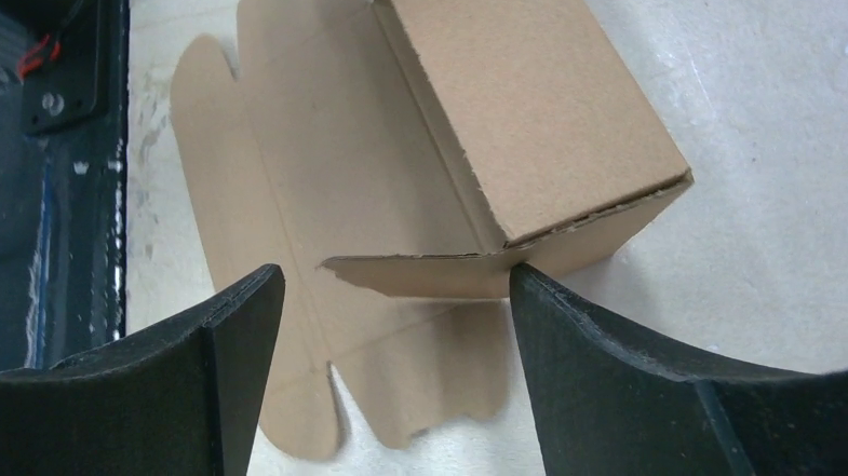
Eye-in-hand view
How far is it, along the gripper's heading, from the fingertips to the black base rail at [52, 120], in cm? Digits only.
17.4
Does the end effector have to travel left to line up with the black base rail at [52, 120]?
yes
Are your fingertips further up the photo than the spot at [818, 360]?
yes
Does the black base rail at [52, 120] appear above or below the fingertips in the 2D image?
above
